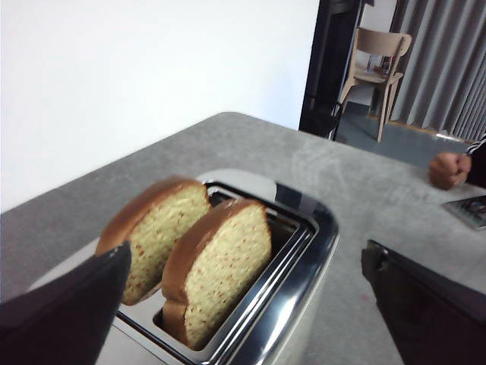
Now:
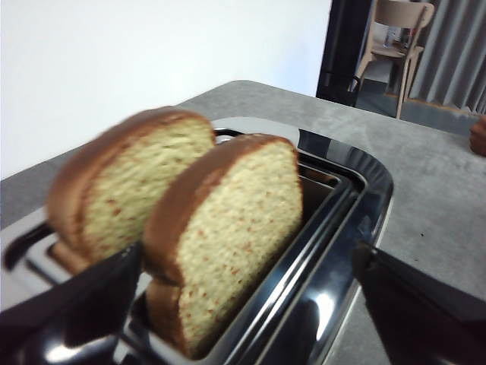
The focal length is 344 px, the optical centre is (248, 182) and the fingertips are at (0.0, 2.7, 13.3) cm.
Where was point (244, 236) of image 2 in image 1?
[227, 270]
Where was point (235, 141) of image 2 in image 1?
[221, 208]
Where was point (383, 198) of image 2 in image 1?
[328, 240]
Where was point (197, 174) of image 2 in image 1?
[197, 233]
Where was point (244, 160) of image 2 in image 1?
[228, 221]
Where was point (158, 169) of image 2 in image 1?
[168, 222]
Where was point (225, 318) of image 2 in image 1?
[214, 326]
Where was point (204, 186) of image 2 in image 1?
[202, 242]
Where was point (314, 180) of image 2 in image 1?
[281, 224]
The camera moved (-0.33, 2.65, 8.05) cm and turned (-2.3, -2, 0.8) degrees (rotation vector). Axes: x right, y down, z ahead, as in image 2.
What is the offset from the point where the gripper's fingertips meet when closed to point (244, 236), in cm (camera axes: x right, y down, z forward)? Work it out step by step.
Match in image 1: (227, 270)
Lens distortion: small
Without the rotation = (227, 270) rotated by (2.3, 2, -0.8) degrees = (240, 256)
Parallax in y = 256 - 236 = 20 px
Pixels from centre = 256 - 182 = 74 px
Depth = (focal length * move down - pixels from centre * move ahead) / parallax = (344 * 2.65 - 74 * 8.05) / 20 = (911.6 - 595.7) / 20 = 315.9 / 20 = 15.8 cm
Right of the camera = (x - centre x) * depth / focal length = (244 - 248) * 15.8 / 344 = -0.2 cm
Down from the camera = (y - centre y) * depth / focal length = (236 - 182) * 15.8 / 344 = 2.5 cm
From the fingertips = (right, down, depth) - fingertips = (-0.2, 2.5, 15.8) - (0.0, 2.7, 13.3) = (-0.2, -0.2, 2.5) cm
Would closing now pinch that exact spot? no
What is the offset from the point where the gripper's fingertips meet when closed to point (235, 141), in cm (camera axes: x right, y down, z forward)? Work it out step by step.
Match in image 1: (221, 208)
Lens distortion: small
Without the rotation = (221, 208) rotated by (2.3, 2, -0.8) degrees = (233, 194)
Parallax in y = 194 - 141 = 53 px
Pixels from centre = 194 - 182 = 12 px
Depth = (focal length * move down - pixels from centre * move ahead) / parallax = (344 * 2.65 - 12 * 8.05) / 53 = (911.6 - 96.6) / 53 = 815 / 53 = 15.4 cm
Right of the camera = (x - centre x) * depth / focal length = (235 - 248) * 15.4 / 344 = -0.6 cm
Down from the camera = (y - centre y) * depth / focal length = (141 - 182) * 15.4 / 344 = -1.8 cm
From the fingertips = (right, down, depth) - fingertips = (-0.6, -1.8, 15.4) - (0.0, 2.7, 13.3) = (-0.6, -4.5, 2.1) cm
Would closing now pinch that exact spot? no
